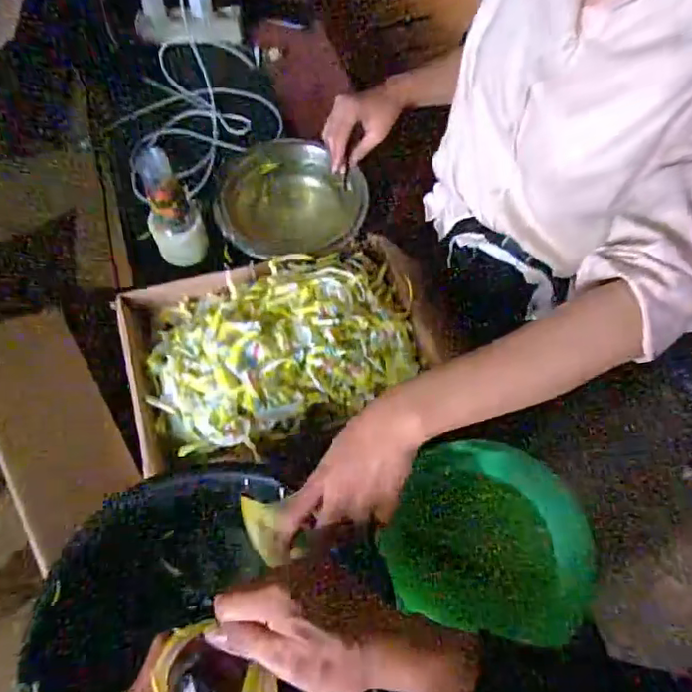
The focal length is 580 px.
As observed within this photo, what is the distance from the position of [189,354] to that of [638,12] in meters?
0.545

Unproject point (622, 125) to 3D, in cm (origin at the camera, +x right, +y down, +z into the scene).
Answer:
(24.4, -19.4, 51.0)

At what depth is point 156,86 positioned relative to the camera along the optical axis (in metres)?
1.057

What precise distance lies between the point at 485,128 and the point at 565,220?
0.445 ft

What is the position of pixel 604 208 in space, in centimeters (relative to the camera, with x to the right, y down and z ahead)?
(24.8, -13.2, 55.7)

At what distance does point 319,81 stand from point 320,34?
0.084m

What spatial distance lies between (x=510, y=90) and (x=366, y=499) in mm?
435

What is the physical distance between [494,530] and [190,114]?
93.5 centimetres

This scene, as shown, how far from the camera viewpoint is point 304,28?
1.135 m

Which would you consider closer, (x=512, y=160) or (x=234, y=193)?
(x=512, y=160)

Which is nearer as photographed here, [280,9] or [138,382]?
[138,382]

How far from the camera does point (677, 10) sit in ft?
1.505

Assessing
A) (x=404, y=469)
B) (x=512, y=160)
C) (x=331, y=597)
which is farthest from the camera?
(x=512, y=160)

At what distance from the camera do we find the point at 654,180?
45.9cm

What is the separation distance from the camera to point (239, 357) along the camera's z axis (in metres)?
0.629

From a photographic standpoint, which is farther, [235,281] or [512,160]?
[235,281]

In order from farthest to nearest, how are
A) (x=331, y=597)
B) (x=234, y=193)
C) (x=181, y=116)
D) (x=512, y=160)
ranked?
1. (x=181, y=116)
2. (x=234, y=193)
3. (x=512, y=160)
4. (x=331, y=597)

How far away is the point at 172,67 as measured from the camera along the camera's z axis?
1.042 m

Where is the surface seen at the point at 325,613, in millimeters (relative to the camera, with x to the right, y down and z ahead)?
(-13, 166, 359)

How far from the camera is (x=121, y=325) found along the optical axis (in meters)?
0.701

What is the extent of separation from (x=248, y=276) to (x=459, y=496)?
1.404 ft

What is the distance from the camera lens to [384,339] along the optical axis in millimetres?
686

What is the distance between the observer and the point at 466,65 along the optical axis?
0.646 metres
